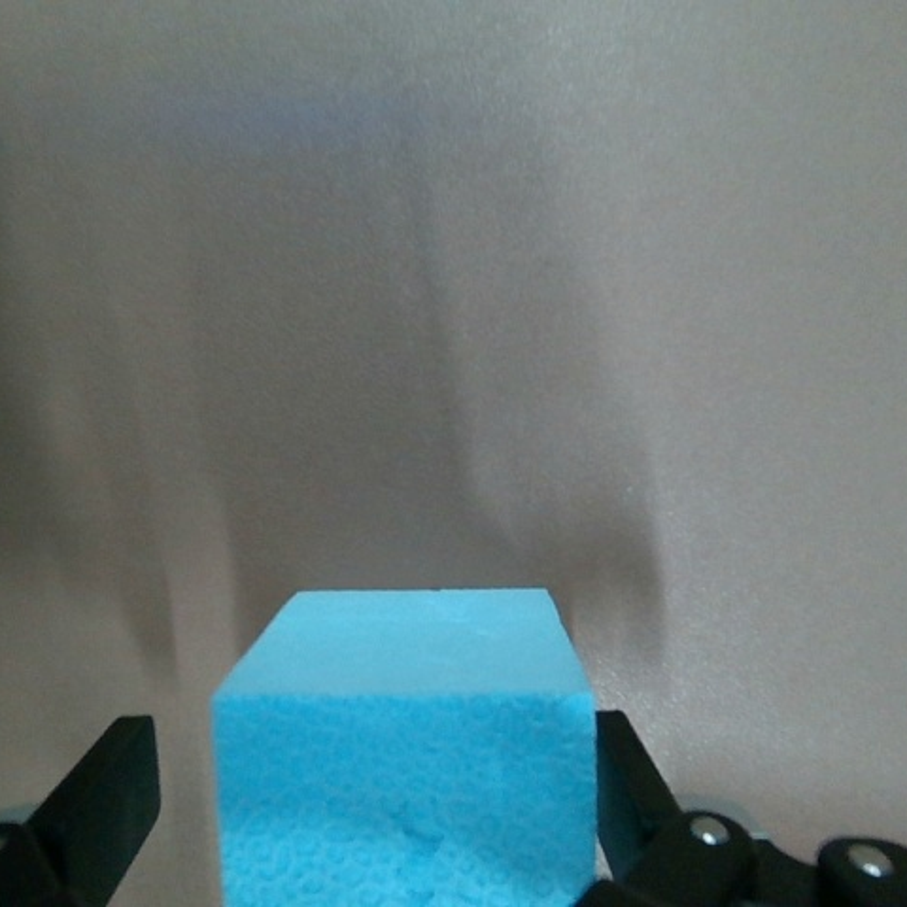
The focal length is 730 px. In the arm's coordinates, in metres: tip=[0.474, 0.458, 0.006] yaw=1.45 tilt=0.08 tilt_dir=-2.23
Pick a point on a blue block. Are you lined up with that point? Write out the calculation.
Blue block: pixel (403, 741)
Spot straight below the gripper: (373, 722)
Error right in the image ≈ 0.012 m
Error up in the image ≈ 0.021 m, after correcting for the viewing angle (in raw pixels, the point is below the landing spot)
Image right, in the arm's axes = (cos(yaw), sin(yaw)) = (cos(1.45), sin(1.45)) = (0.121, 0.993)
Image up, in the arm's axes = (-sin(yaw), cos(yaw)) = (-0.993, 0.121)
Move = error right · image right + error up · image up = 0.012 · (0.121, 0.993) + 0.021 · (-0.993, 0.121) = (-0.019, 0.014) m
New position = tip + move = (0.474, 0.458) + (-0.019, 0.014) = (0.455, 0.472) m
Length of the move = √((-0.019)² + 0.014²) = 0.024 m
Lined up (within 0.02 m)? 0.024 ≥ 0.02, so no
